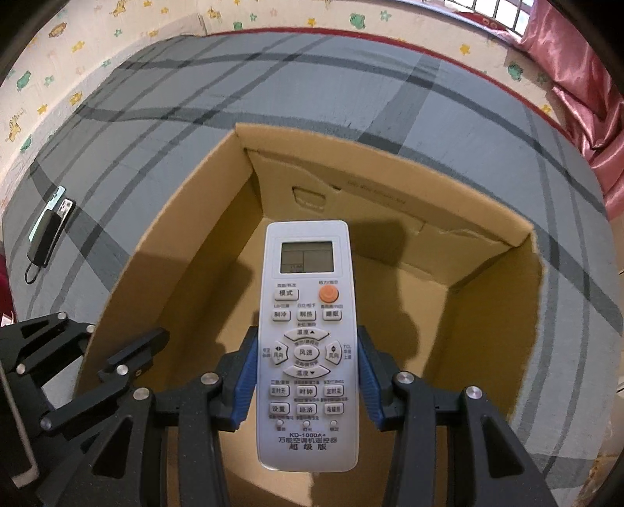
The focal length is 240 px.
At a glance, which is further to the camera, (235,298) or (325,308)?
(235,298)

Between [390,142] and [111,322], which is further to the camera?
[390,142]

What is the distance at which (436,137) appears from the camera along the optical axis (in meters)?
0.284

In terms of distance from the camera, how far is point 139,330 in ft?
0.408

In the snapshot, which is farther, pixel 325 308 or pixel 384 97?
pixel 384 97

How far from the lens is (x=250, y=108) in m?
0.337

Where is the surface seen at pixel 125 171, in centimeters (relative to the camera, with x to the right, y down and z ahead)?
(-31.9, -17.5, 30.3)

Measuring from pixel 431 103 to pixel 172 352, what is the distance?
0.538m

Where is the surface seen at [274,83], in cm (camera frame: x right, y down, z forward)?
(-6.6, -37.3, 36.7)

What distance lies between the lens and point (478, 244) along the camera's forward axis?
0.135 m

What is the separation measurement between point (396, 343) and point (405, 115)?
13.55 inches

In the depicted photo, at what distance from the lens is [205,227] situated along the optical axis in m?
0.155

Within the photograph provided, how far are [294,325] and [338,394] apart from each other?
3.8cm

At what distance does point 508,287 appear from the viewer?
0.113 m

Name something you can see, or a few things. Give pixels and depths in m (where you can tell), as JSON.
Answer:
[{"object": "cord", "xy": [27, 272]}, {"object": "white air-conditioner remote", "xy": [307, 339], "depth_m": 0.108}, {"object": "open cardboard box", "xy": [187, 249], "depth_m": 0.146}]

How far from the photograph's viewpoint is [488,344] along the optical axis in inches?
4.54

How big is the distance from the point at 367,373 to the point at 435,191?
105 mm

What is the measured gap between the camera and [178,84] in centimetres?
42.5
